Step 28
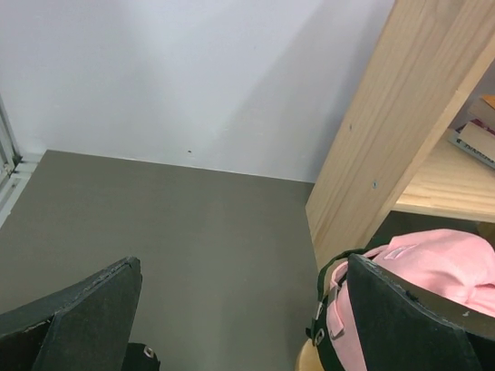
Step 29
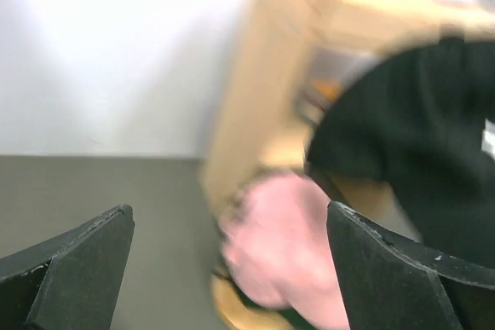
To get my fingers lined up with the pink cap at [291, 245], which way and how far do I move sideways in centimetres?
right: 8 cm
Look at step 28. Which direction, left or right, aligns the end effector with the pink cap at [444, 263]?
right
